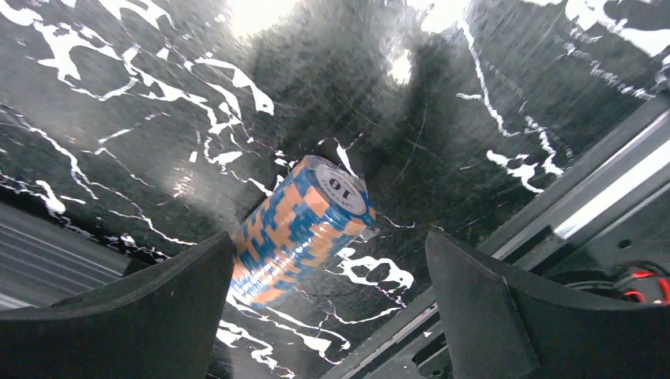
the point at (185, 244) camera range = 19cm
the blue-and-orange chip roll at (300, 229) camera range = 13cm
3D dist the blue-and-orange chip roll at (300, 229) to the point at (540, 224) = 14cm
